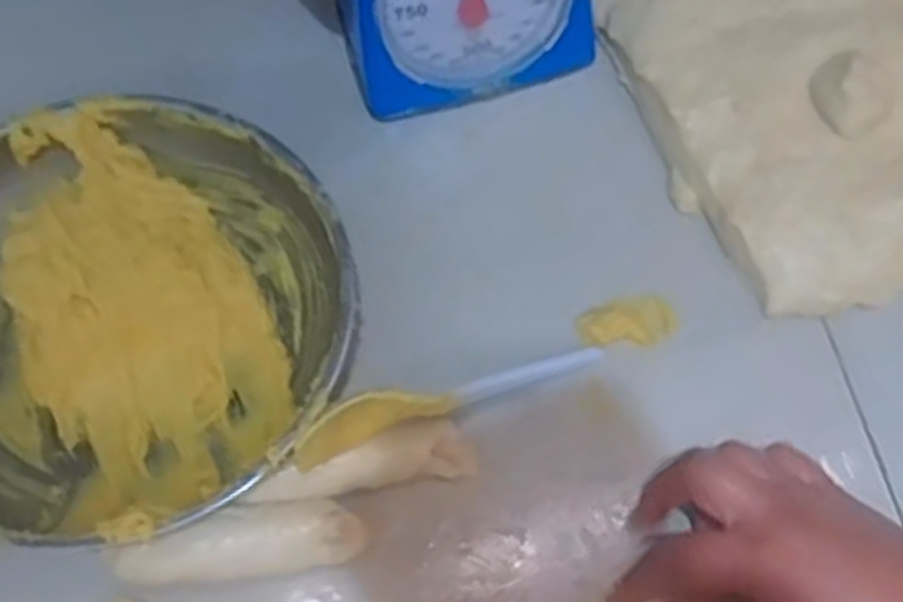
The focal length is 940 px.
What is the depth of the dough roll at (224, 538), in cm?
39.3
